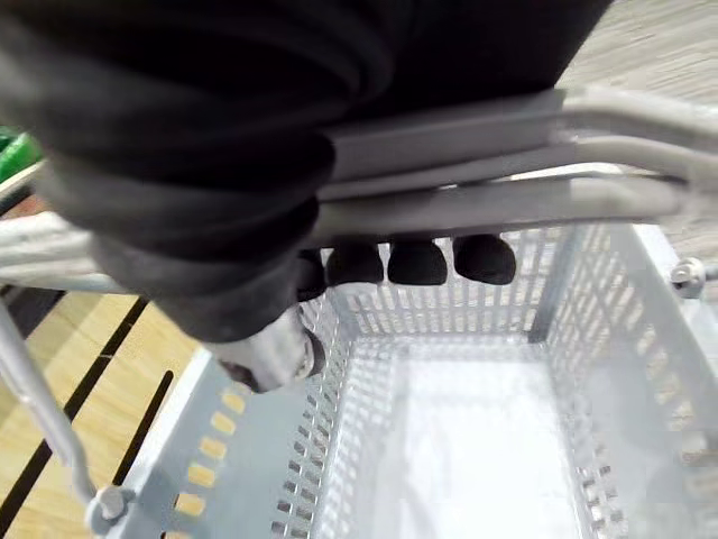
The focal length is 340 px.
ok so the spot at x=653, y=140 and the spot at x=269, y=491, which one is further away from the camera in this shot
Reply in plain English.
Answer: Between the spot at x=653, y=140 and the spot at x=269, y=491, the object deeper in the scene is the spot at x=269, y=491.
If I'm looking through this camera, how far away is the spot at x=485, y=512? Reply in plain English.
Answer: The scene depth at the spot at x=485, y=512 is 0.278 m.
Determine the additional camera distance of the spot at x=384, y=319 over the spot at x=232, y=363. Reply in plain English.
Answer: The extra depth of the spot at x=384, y=319 over the spot at x=232, y=363 is 0.300 m.
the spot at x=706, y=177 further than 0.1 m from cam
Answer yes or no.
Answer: No.
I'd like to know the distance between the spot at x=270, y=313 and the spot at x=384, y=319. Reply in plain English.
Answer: Between the spot at x=270, y=313 and the spot at x=384, y=319, the distance is 0.314 m.
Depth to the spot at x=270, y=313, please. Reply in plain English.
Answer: From the lens, the spot at x=270, y=313 is about 0.071 m away.
